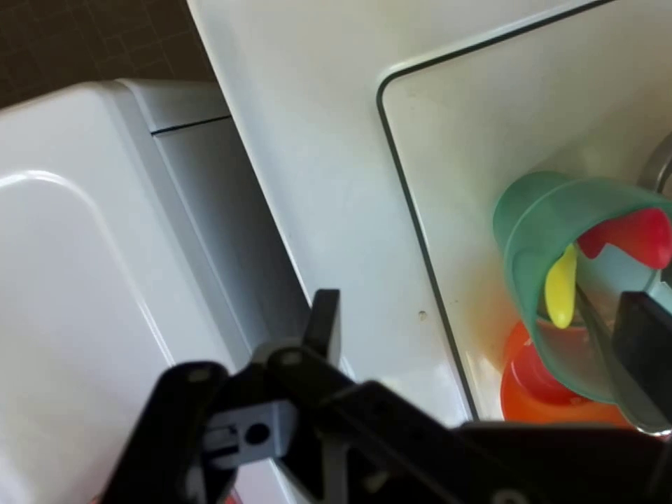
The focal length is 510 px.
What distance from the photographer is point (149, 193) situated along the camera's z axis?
33.3 centimetres

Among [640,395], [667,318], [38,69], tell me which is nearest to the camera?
[667,318]

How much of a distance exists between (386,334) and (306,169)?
0.125 meters

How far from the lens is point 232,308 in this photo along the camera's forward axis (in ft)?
1.263

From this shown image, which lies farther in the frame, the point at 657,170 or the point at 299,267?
the point at 299,267

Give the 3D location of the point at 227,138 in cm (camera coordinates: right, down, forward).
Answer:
(-10.1, -10.7, 49.5)

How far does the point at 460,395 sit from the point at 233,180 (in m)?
0.264

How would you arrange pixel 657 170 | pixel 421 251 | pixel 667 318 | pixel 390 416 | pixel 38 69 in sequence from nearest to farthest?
pixel 390 416
pixel 667 318
pixel 657 170
pixel 421 251
pixel 38 69

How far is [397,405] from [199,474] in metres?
0.035

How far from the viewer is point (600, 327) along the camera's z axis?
23.5 cm

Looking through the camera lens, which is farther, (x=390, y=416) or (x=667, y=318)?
(x=667, y=318)

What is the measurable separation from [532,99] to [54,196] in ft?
0.978

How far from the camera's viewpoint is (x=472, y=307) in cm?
34.5

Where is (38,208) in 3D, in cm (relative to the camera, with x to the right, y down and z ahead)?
(-18.4, -2.7, 33.6)

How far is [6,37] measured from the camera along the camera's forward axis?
3.437 ft

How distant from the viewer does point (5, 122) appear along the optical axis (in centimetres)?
31.9

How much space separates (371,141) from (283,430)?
228 millimetres

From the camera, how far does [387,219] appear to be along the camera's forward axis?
12.95 inches

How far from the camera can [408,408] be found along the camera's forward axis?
0.298 ft

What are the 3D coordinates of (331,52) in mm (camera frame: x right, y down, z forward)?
(-2, -116, 300)

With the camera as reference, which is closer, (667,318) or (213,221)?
(667,318)

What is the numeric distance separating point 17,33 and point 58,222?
921 mm

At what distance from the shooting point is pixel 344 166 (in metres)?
0.320
